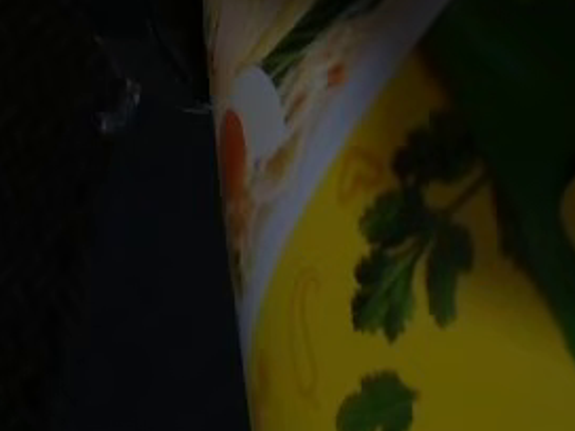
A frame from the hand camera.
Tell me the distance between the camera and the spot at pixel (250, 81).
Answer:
72 millimetres
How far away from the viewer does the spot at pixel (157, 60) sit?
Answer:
88 millimetres
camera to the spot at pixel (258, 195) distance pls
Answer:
69 millimetres
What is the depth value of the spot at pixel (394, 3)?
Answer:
62 millimetres
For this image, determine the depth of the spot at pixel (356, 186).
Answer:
60 millimetres
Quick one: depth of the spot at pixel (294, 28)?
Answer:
69 millimetres
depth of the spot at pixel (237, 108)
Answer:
73 millimetres
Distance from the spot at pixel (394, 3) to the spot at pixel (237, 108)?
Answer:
18 millimetres
